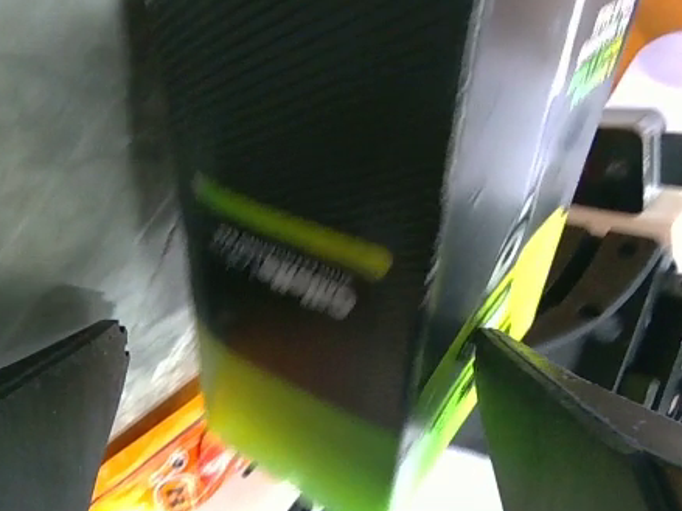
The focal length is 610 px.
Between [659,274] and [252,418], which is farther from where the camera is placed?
[659,274]

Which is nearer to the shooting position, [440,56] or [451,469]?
[440,56]

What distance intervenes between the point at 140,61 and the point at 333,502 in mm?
107

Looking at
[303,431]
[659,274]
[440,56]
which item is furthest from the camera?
[659,274]

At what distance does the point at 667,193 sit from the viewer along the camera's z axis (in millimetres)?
265

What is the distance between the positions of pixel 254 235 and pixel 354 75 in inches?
1.58

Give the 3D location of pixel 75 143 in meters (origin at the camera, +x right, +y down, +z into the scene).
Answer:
(-0.051, -0.021, 0.114)

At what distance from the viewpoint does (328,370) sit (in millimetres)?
121

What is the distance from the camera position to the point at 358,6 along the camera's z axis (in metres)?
0.082

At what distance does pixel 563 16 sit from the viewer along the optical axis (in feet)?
0.344

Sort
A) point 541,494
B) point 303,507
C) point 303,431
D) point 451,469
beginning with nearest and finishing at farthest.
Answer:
point 541,494
point 303,431
point 303,507
point 451,469

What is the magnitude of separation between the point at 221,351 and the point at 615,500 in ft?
0.298

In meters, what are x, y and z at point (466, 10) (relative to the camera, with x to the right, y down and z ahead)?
(0.015, -0.030, 0.075)

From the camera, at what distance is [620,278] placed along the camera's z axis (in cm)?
22.8

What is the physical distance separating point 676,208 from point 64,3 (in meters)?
0.249

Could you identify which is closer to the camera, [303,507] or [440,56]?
[440,56]

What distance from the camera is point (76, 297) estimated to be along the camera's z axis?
0.138 metres

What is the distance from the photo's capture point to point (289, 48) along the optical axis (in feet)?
0.297

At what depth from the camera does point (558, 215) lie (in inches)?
6.96

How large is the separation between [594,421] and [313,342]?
0.176ft

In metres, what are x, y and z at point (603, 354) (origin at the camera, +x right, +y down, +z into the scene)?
(0.098, 0.037, 0.230)

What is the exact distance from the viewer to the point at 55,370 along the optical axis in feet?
0.356
